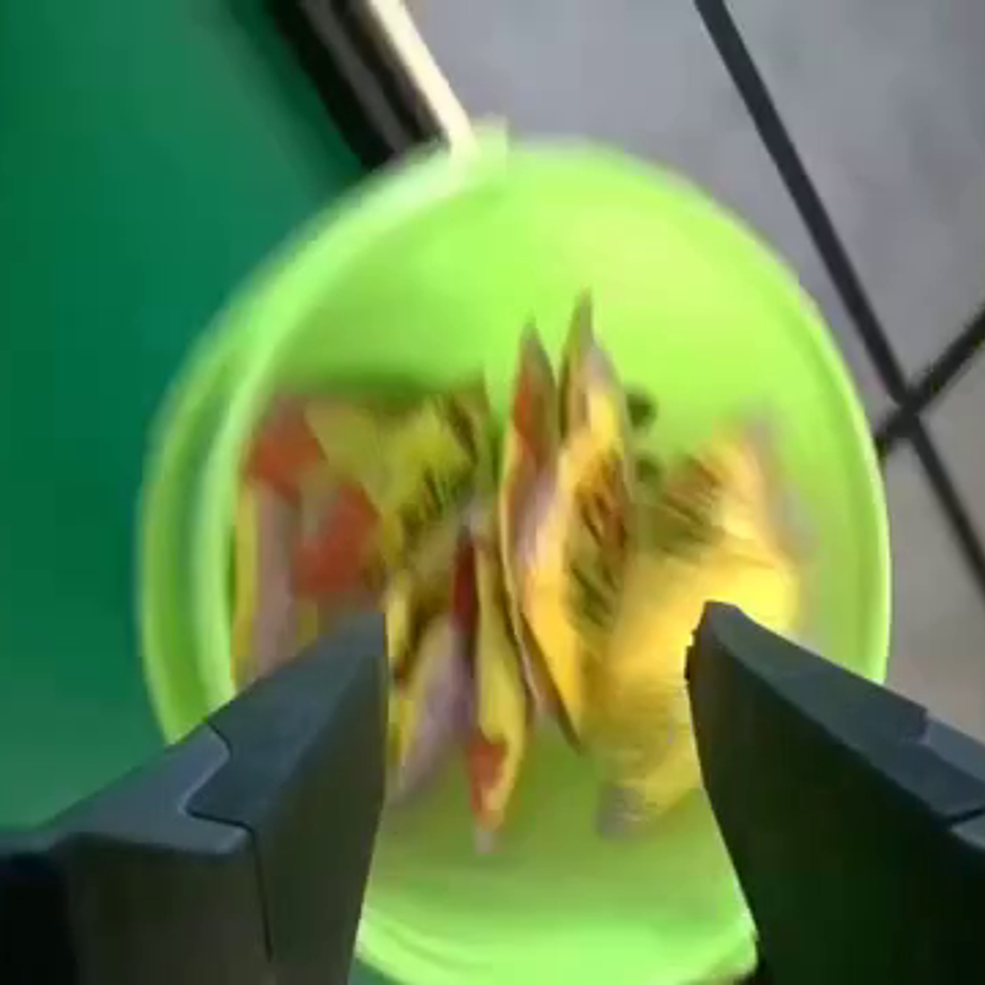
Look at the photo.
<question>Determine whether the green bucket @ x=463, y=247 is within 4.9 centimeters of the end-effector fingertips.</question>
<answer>no</answer>
